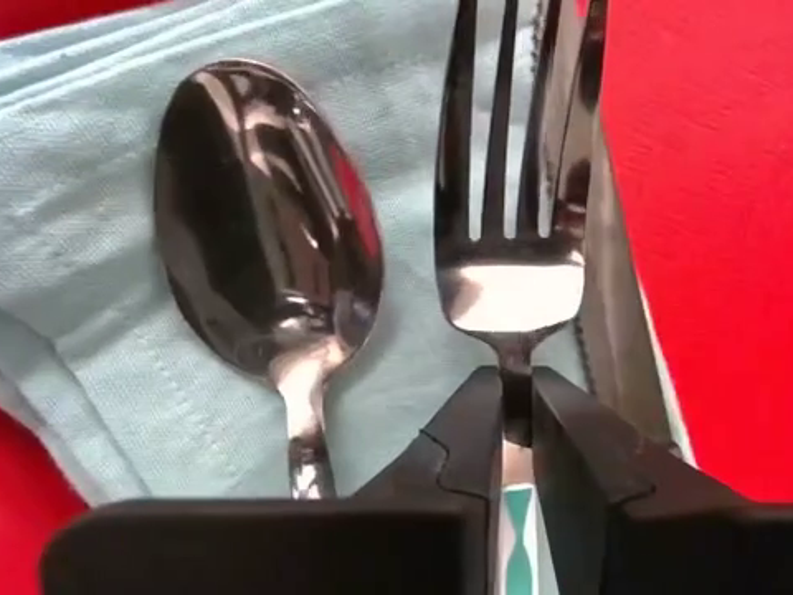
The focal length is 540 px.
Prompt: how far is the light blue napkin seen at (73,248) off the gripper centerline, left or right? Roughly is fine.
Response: left 8 cm

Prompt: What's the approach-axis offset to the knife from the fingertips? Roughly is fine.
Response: 2 cm

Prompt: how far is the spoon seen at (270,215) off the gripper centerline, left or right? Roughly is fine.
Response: left 5 cm

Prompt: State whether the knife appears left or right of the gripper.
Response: right

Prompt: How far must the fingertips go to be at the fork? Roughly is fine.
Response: 2 cm

